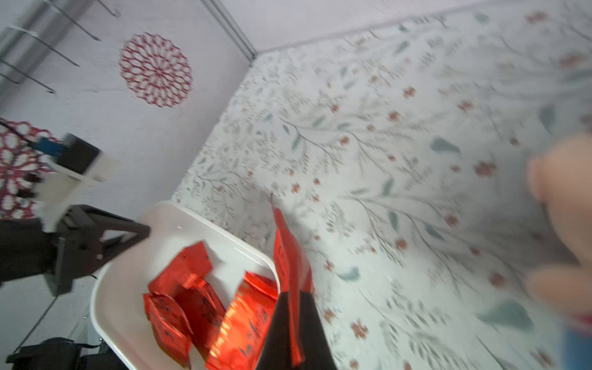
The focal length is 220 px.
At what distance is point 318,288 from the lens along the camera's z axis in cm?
26.6

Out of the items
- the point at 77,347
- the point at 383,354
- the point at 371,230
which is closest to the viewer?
the point at 383,354

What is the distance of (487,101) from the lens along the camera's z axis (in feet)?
0.808

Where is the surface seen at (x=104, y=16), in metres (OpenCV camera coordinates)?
(-0.443, -0.363, 0.491)

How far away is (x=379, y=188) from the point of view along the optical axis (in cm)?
27.5

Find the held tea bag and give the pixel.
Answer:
(284, 254)

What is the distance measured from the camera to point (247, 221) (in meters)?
0.388

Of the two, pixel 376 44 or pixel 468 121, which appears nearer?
pixel 468 121

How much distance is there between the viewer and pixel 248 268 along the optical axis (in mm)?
309

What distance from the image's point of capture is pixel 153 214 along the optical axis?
0.318m

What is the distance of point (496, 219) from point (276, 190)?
285 millimetres

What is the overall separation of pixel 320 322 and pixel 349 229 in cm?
20.9

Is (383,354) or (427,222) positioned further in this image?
(427,222)

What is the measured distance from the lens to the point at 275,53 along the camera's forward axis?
607 mm

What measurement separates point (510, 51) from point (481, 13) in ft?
0.279

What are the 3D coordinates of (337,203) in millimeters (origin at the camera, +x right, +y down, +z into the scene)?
(57, 24, 301)

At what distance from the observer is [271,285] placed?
26.7 centimetres

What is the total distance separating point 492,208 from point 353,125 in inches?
7.90
